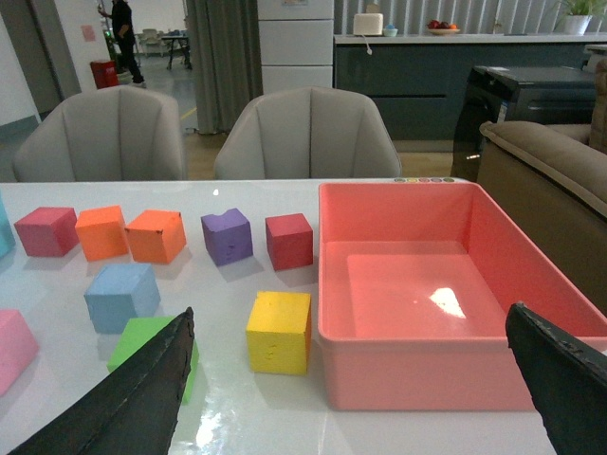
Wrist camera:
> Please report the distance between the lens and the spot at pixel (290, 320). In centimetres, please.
38.3 centimetres.
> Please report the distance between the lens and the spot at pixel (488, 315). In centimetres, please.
47.2 centimetres.
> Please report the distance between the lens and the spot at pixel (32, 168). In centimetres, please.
105.2 centimetres.
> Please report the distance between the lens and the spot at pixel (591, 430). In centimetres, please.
7.4 centimetres.
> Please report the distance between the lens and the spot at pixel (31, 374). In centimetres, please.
40.9 centimetres.
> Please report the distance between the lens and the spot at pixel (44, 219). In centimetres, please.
58.9 centimetres.
